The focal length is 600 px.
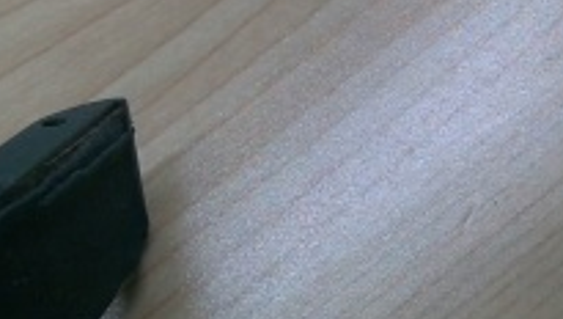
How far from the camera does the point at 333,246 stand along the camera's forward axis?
9.7 cm

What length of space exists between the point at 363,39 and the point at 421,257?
0.04 meters

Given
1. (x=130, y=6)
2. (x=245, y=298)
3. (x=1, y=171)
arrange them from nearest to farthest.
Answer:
1. (x=1, y=171)
2. (x=245, y=298)
3. (x=130, y=6)

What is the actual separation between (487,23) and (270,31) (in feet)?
0.13

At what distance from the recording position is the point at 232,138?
106 mm

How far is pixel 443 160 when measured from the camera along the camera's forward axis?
0.10m

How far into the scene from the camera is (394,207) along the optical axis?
0.320 feet

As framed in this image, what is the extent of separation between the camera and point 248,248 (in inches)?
3.91

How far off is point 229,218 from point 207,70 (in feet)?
0.09

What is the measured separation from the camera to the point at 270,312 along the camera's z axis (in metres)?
0.10

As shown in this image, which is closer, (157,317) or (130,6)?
(157,317)

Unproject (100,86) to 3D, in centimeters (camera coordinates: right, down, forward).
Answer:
(-3.2, -1.3, 11.4)

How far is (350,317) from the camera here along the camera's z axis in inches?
3.65

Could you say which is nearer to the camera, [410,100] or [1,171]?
[1,171]

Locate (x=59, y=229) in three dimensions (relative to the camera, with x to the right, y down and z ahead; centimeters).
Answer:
(-2.4, 0.8, 7.3)

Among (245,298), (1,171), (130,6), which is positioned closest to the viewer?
(1,171)

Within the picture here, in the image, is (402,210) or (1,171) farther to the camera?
(402,210)

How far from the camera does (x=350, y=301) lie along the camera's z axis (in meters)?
0.09

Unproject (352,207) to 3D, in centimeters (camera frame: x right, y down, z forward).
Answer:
(1.2, 0.8, 9.9)

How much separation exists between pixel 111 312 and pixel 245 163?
31 mm

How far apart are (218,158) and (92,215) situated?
3.0cm

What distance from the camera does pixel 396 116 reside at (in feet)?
0.34
